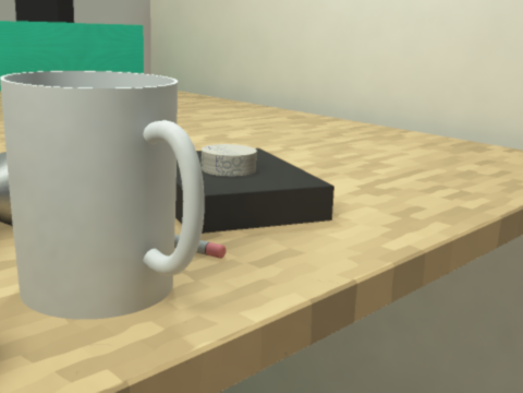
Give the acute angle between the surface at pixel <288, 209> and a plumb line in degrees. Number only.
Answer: 0
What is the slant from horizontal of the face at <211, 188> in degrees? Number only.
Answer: 0
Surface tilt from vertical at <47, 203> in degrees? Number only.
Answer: 1
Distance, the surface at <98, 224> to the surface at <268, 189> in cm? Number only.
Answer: 18.5
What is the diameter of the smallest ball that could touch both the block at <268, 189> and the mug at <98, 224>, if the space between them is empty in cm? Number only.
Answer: 6.0
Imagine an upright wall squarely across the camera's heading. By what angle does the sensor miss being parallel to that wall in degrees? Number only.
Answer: 16
